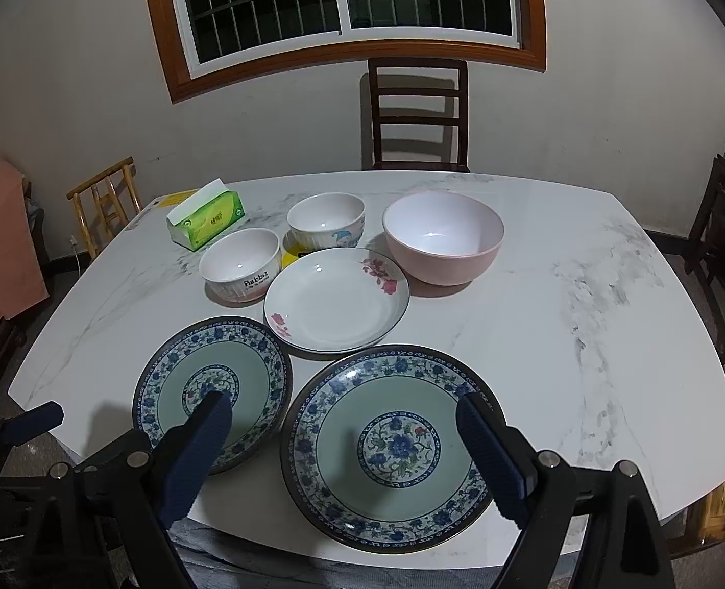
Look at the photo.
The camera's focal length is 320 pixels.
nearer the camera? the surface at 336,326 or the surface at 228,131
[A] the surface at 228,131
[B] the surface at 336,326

[B]

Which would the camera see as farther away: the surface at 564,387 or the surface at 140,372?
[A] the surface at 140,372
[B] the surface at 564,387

[A]

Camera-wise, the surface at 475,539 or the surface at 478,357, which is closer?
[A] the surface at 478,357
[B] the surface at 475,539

[B]

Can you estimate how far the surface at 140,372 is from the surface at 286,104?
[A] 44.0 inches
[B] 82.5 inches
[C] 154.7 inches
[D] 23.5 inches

[A]

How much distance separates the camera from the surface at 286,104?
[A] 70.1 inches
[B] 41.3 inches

[B]

